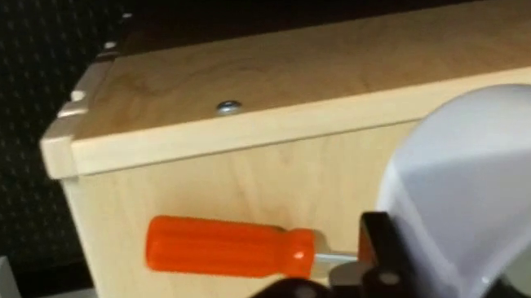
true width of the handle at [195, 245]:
2.7 centimetres.
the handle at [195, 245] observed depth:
29.9 centimetres.
